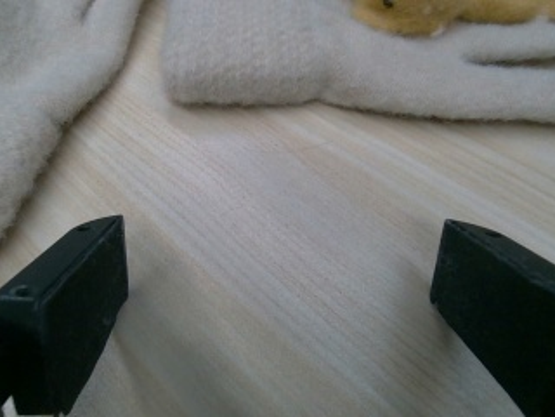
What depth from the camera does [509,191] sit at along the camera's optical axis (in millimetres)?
125

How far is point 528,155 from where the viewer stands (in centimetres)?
13.3

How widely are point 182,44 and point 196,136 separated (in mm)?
30

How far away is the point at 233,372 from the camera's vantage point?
0.304ft

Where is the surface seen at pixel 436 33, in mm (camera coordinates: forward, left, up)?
(139, -56, 62)

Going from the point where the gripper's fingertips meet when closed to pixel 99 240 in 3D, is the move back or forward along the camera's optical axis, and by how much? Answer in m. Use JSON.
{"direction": "back", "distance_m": 0.043}

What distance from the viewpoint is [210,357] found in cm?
9.4

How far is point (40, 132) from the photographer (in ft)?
0.354

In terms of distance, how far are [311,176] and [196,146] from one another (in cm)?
3.9

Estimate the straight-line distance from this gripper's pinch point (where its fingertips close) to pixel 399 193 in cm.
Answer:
4.2

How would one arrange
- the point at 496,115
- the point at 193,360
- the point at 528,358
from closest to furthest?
the point at 528,358 < the point at 193,360 < the point at 496,115

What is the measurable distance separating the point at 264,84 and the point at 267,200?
0.040m

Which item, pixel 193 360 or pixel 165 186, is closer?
pixel 193 360

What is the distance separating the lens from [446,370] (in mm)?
98

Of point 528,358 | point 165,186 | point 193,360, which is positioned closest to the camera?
point 528,358

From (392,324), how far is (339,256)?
0.073 feet

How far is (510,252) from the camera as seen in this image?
0.075 metres

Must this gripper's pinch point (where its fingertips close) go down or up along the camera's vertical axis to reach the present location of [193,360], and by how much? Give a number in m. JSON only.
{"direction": "down", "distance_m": 0.032}

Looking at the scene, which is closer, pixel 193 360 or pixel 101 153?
pixel 193 360

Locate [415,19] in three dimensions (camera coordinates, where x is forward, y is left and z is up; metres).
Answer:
(0.133, -0.047, 0.064)

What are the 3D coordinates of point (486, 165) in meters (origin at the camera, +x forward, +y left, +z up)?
(0.129, -0.068, 0.014)

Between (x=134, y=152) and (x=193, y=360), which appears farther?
(x=134, y=152)

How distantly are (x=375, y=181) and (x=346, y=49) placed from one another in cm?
4.6

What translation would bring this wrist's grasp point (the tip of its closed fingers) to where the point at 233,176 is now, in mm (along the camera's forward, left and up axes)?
(7, 12, 17)

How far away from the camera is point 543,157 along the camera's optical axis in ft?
0.436

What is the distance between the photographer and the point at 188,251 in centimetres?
10.6
